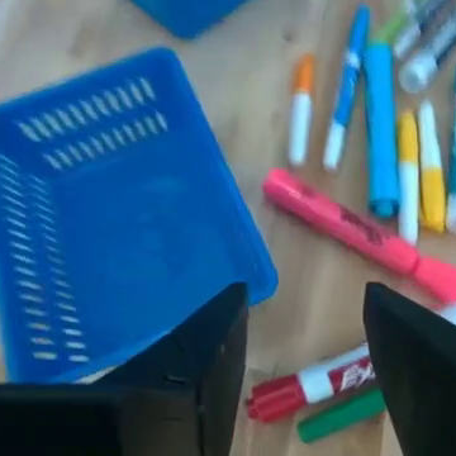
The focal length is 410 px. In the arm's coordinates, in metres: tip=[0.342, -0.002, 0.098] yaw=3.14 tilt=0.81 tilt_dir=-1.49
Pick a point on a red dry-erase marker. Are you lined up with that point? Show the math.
Red dry-erase marker: at (337, 375)
Where the gripper would land if lowered straight down: (311, 362)
Gap right in the image ≈ 0.012 m
Gap up in the image ≈ -0.007 m
Image right, in the arm's axes = (cos(yaw), sin(yaw)) = (cos(3.14), sin(3.14)) = (-1.000, 0.002)
Image up, in the arm's axes = (-sin(yaw), cos(yaw)) = (-0.002, -1.000)
Move = gap right · image right + gap up · image up = 0.012 · (-1.000, 0.002) + (-0.007) · (-0.002, -1.000) = (-0.012, 0.007) m
Target = tip + move = (0.342, -0.002) + (-0.012, 0.007) = (0.330, 0.005) m
Distance to move = √((-0.012)² + 0.007²) = 0.014 m
Lined up (within 0.02 m)? 0.014 < 0.02, so yes
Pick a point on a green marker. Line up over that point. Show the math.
Green marker: at (362, 407)
Where the gripper would land if lowered straight down: (311, 362)
Gap right in the image ≈ 0.023 m
Gap up in the image ≈ -0.021 m
Image right, in the arm's axes = (cos(yaw), sin(yaw)) = (cos(3.14), sin(3.14)) = (-1.000, 0.002)
Image up, in the arm's axes = (-sin(yaw), cos(yaw)) = (-0.002, -1.000)
Move = gap right · image right + gap up · image up = 0.023 · (-1.000, 0.002) + (-0.021) · (-0.002, -1.000) = (-0.023, 0.021) m
Target = tip + move = (0.342, -0.002) + (-0.023, 0.021) = (0.319, 0.019) m
Distance to move = √((-0.023)² + 0.021²) = 0.031 m
Lined up already (within 0.02 m)? 0.031 ≥ 0.02, so no
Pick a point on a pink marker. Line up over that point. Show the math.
Pink marker: at (357, 232)
Where the gripper would land if lowered straight down: (311, 362)
Gap right in the image ≈ 0.027 m
Gap up in the image ≈ 0.066 m
Image right, in the arm's axes = (cos(yaw), sin(yaw)) = (cos(3.14), sin(3.14)) = (-1.000, 0.002)
Image up, in the arm's axes = (-sin(yaw), cos(yaw)) = (-0.002, -1.000)
Move = gap right · image right + gap up · image up = 0.027 · (-1.000, 0.002) + 0.066 · (-0.002, -1.000) = (-0.027, -0.066) m
Target = tip + move = (0.342, -0.002) + (-0.027, -0.066) = (0.315, -0.068) m
Distance to move = √((-0.027)² + (-0.066)²) = 0.071 m
Lined up already (within 0.02 m)? 0.071 ≥ 0.02, so no
